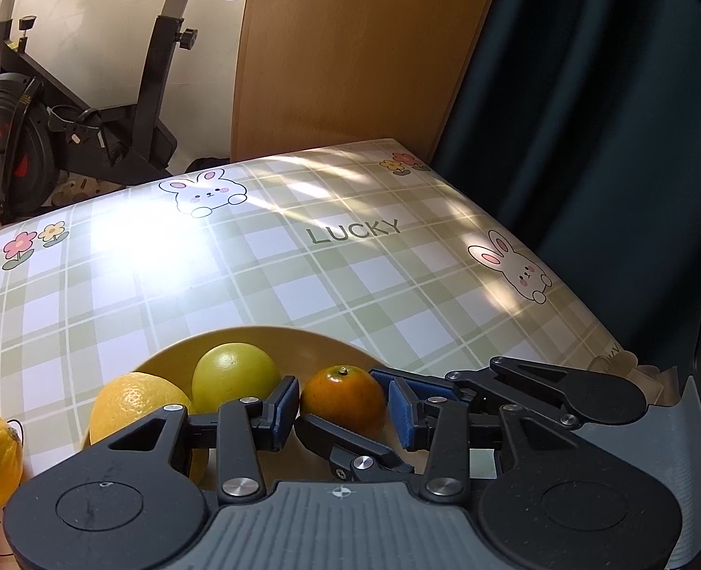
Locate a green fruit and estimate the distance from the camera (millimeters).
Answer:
(234,372), 142 millimeters

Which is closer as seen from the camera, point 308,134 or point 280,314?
point 280,314

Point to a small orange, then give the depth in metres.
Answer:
(343, 398), 0.136 metres

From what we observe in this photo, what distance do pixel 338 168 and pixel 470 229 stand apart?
0.520 feet

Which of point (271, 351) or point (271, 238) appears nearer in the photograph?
point (271, 351)

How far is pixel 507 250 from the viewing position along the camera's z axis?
0.339 metres

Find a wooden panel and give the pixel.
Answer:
[350, 69]

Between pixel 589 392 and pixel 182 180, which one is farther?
pixel 182 180

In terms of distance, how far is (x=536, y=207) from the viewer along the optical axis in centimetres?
40.3

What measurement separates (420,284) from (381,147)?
25.8cm

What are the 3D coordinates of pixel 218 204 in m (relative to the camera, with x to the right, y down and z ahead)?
(-0.117, -0.073, 0.289)

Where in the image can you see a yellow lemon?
(134, 400)

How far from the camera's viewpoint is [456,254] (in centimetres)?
31.1

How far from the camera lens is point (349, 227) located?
0.303 m

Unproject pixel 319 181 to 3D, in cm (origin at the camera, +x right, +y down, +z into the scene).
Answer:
(-3.2, -10.7, 34.6)

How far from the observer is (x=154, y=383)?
12.3cm

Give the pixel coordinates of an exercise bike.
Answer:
(72, 110)

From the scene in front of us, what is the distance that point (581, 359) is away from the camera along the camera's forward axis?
25.6cm

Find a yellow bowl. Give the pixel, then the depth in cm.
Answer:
(275, 335), 18.3 cm

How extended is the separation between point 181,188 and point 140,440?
285 millimetres

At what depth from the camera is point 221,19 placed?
76.8cm

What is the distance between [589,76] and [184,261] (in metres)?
0.463

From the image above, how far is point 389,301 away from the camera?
25.4 centimetres
